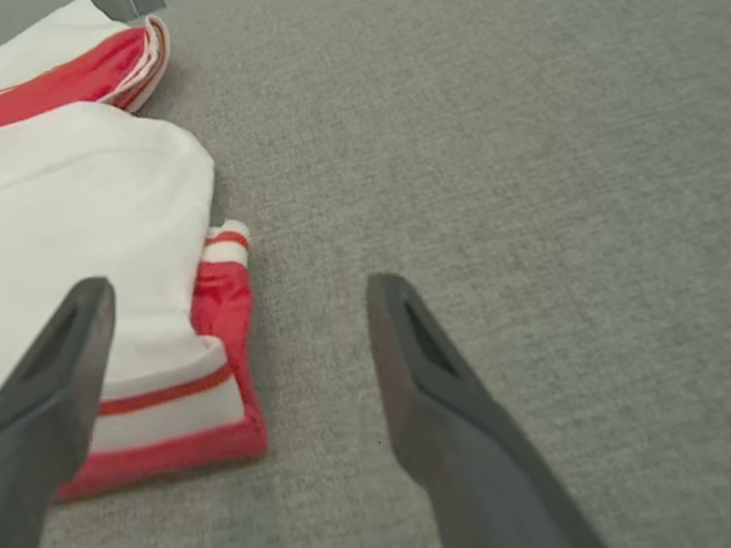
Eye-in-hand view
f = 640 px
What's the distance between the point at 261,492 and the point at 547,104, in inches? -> 5.4 in
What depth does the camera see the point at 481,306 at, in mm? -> 158 mm
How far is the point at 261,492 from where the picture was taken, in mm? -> 138 mm
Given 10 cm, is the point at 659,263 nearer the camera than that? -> no
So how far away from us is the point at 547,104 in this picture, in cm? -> 20.0 cm
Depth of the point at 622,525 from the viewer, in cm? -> 12.8 cm
